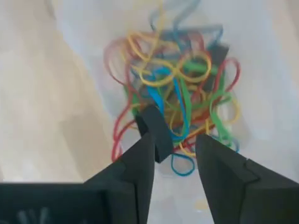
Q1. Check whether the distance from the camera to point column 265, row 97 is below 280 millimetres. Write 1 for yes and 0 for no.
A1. 1

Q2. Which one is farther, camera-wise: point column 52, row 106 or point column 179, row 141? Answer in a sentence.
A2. Of point column 52, row 106 and point column 179, row 141, the one farther from the camera is point column 52, row 106.

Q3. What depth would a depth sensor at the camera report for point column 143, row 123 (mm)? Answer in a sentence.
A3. The camera is separated from point column 143, row 123 by 187 millimetres.

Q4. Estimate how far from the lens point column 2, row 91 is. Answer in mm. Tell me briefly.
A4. Point column 2, row 91 sits 236 millimetres from the camera.

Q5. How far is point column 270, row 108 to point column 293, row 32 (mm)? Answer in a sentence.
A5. Measured point to point, point column 270, row 108 and point column 293, row 32 are 82 millimetres apart.

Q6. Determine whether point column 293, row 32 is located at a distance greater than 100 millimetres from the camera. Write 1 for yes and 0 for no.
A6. 1

